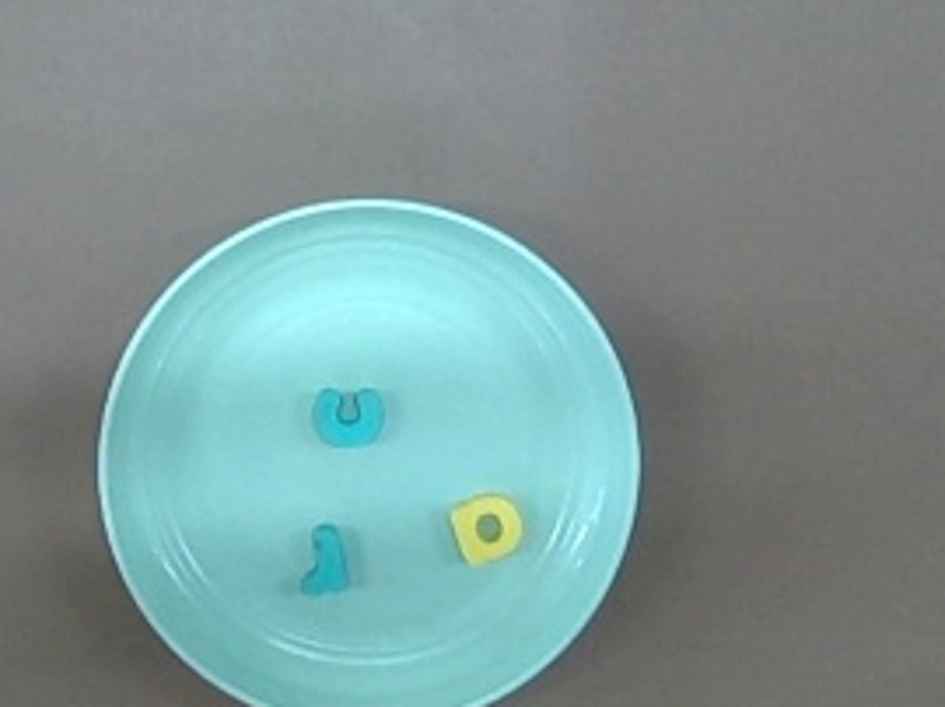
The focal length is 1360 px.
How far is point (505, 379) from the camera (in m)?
0.513
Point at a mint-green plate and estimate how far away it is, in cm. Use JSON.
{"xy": [411, 302], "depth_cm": 51.2}
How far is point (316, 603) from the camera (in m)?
0.518
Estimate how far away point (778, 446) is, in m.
0.519
